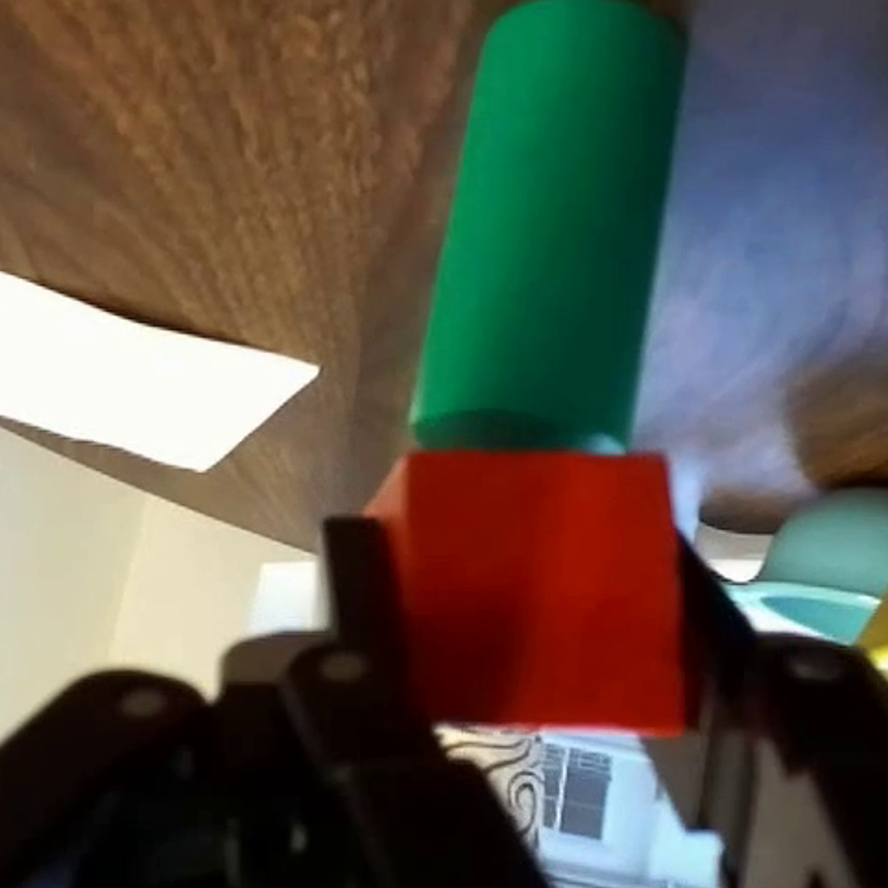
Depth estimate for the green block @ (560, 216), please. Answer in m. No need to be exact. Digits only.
0.17
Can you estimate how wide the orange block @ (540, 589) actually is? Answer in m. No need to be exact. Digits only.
0.03
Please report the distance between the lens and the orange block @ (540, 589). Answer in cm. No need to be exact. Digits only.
14
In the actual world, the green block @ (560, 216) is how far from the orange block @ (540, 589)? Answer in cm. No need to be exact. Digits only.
6
